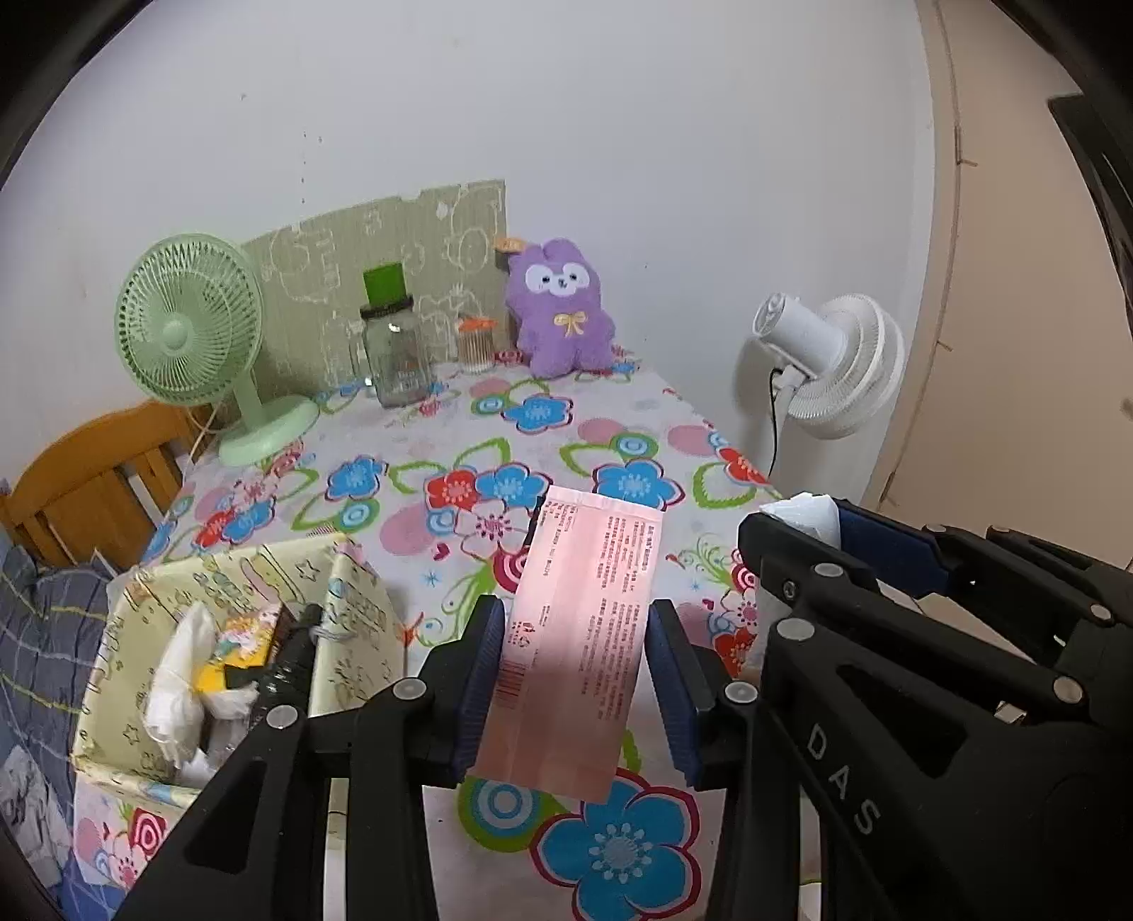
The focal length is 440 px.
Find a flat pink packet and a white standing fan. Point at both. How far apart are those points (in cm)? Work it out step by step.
Flat pink packet: pixel (588, 567), depth ≈ 12.8 cm
White standing fan: pixel (829, 362), depth ≈ 64.0 cm
Difference across the image ≈ 51.4 cm
Depth difference = 64.0 - 12.8 = 51.2 cm
Total distance = √(difference across the image² + depth difference²) = √(51.4² + 51.2²) = 72.5 cm
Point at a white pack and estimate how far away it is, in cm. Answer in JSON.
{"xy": [804, 514], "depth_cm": 12.4}
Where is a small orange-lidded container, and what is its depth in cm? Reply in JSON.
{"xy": [476, 348], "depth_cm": 59.6}
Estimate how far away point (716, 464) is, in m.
0.41
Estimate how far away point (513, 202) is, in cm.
54.8
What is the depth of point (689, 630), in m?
0.27
